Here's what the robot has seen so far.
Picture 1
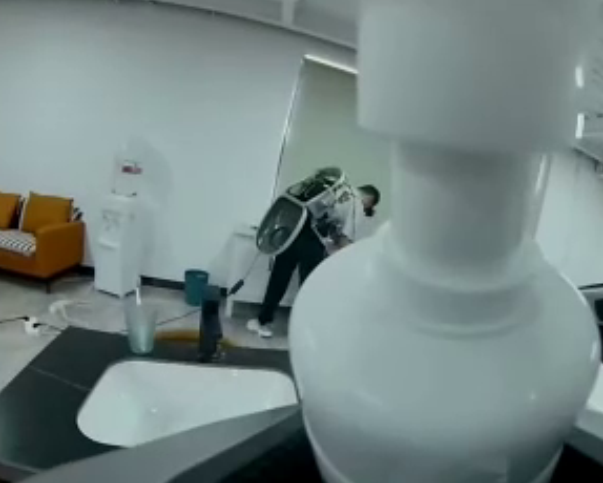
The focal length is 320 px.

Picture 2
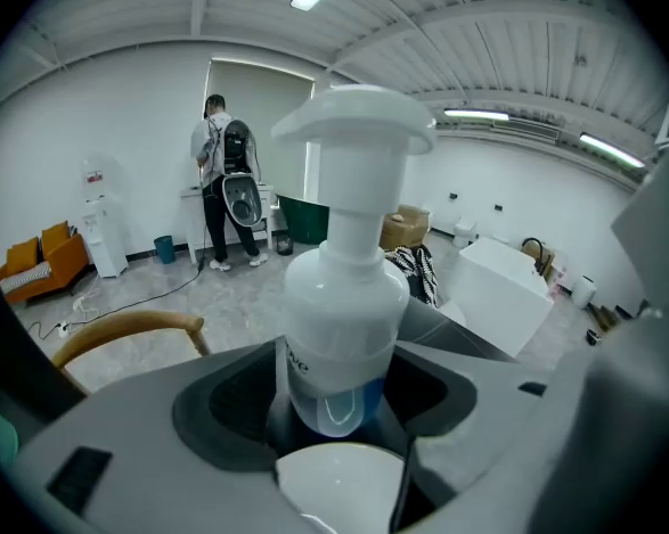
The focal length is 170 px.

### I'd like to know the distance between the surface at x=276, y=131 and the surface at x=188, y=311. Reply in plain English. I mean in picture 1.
A string stretched from the surface at x=276, y=131 to the surface at x=188, y=311 would measure 183 centimeters.

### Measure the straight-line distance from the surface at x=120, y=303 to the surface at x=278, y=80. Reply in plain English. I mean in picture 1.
Measured point to point, the surface at x=120, y=303 and the surface at x=278, y=80 are 242 centimeters apart.

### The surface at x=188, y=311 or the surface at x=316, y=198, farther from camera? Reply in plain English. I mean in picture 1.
As for the surface at x=188, y=311 and the surface at x=316, y=198, the farther away is the surface at x=188, y=311.

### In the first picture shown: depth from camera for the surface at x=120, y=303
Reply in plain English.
Relative to the camera, the surface at x=120, y=303 sits at a depth of 266 centimeters.

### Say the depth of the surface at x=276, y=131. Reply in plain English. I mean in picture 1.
The surface at x=276, y=131 appears at a camera distance of 311 centimeters.

